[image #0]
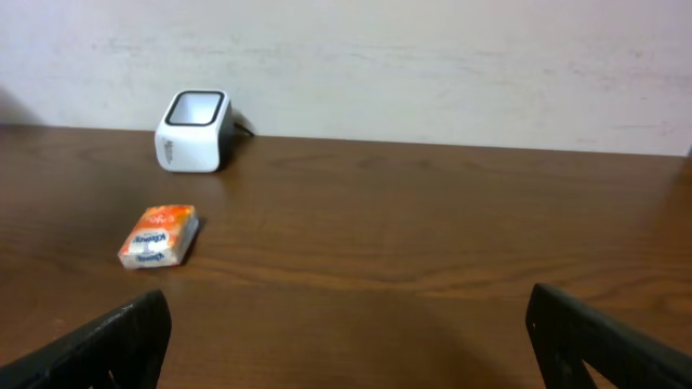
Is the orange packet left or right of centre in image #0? left
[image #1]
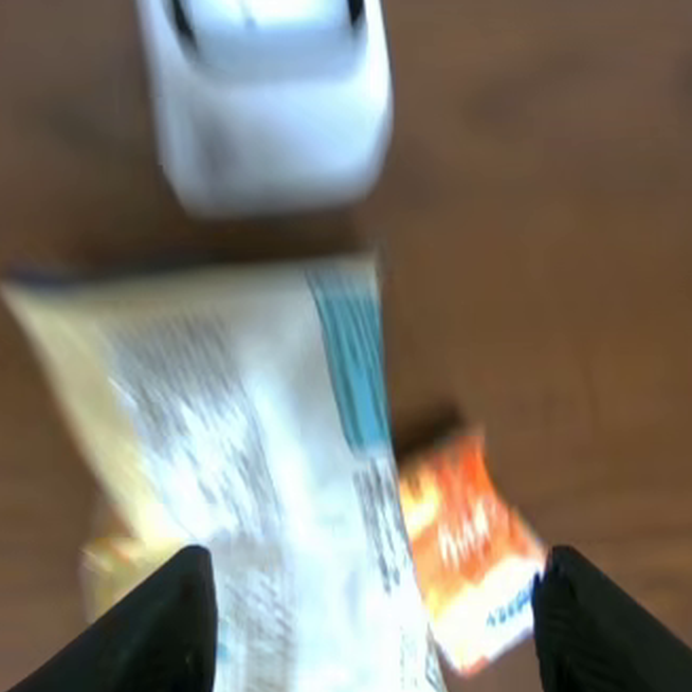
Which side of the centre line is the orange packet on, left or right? right
